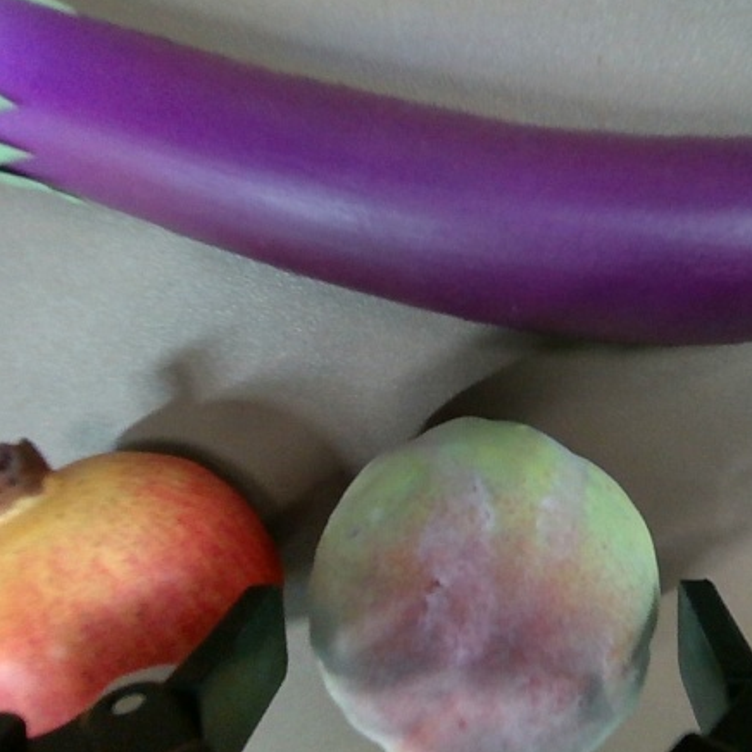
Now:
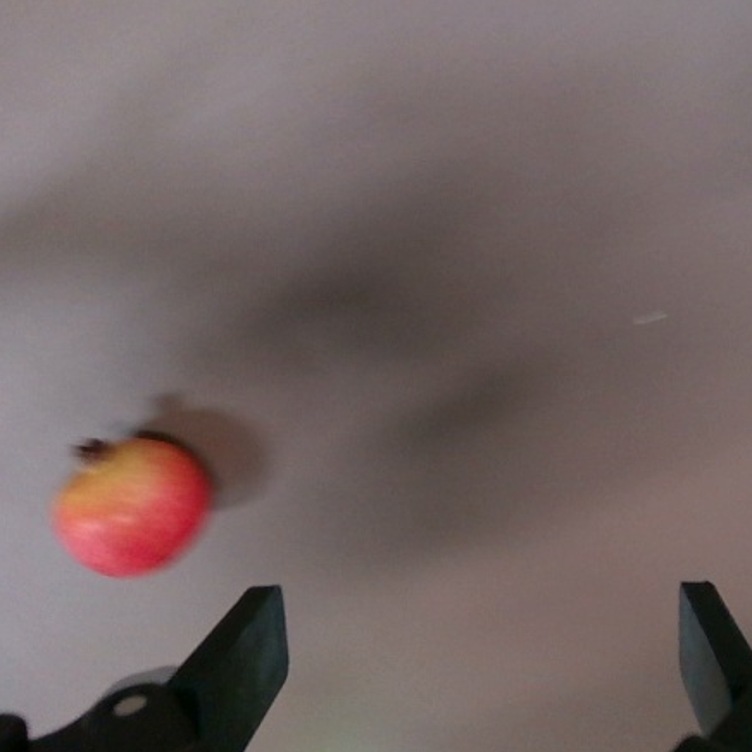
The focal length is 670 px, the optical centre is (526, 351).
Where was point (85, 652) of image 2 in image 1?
out of view
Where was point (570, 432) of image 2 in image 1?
out of view
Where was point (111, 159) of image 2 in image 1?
out of view
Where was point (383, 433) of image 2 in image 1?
[691, 406]
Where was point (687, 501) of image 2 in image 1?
out of view
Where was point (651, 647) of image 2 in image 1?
out of view
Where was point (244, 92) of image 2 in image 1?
out of view
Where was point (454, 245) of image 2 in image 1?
out of view
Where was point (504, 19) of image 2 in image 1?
out of view
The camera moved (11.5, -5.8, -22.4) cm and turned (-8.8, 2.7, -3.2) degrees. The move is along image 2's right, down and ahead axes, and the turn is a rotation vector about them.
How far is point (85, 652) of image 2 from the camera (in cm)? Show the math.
In image 1: out of view, so can't triangulate
Estimated depth ≈ 51.8 cm
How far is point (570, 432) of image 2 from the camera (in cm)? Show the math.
In image 1: out of view, so can't triangulate
Estimated depth ≈ 37.8 cm
